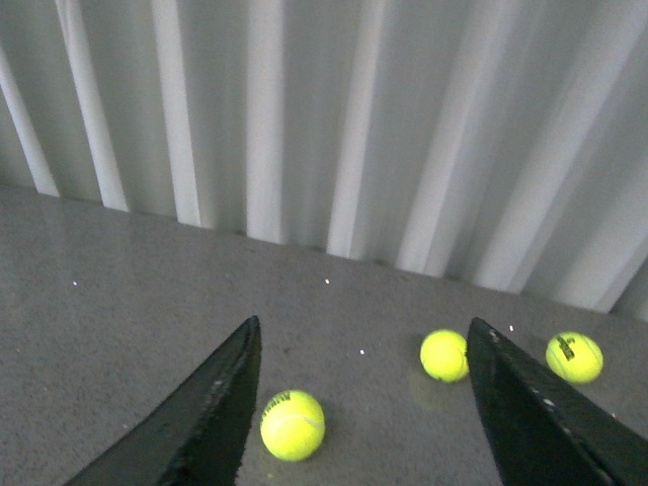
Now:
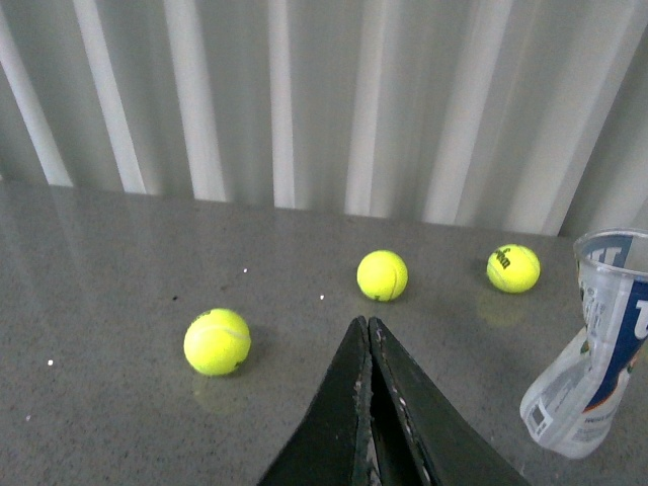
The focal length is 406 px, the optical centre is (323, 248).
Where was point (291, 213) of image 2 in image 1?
[345, 263]
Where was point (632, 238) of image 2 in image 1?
out of view
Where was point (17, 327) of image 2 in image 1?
[90, 380]
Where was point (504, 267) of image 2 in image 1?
[568, 359]
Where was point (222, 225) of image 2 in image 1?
[278, 272]
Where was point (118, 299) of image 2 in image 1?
[185, 355]
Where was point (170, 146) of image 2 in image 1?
[232, 185]
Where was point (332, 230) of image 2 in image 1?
[387, 287]
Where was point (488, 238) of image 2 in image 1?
[541, 310]
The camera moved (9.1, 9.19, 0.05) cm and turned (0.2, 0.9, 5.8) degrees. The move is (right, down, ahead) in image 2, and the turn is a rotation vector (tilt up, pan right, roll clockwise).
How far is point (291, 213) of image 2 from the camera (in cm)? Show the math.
In image 1: (345, 263)
Lens distortion: small
Corrected for the turn = (345, 263) rotated by (-0.2, -0.9, -5.8) degrees = (340, 262)
Parallax in x = 340 − 291 = 49 px
Pixels from centre = 340 − 323 = 17 px
Depth = (focal length × move right − pixels from centre × move ahead) / parallax = (406 × 9.1 − 17 × 0.05) / 49 = (3694.6 − 0.85) / 49 = 3693.75 / 49 = 75.4 cm
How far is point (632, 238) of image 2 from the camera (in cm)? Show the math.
In image 1: out of view, so can't triangulate
Depth ≈ 31.1 cm
